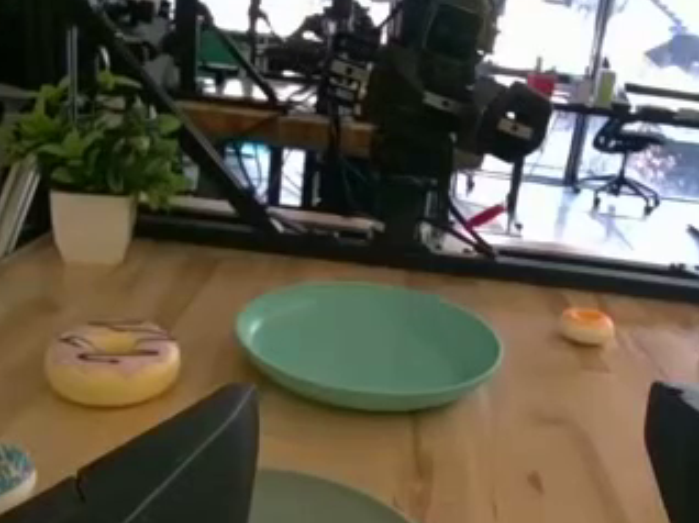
- If you push the pink-iced donut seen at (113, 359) toward the centre of the photo, on which side of it are you, right or left?
= left
- Pushing the pink-iced donut leftward: does that bring it nearer the image centre?
= no
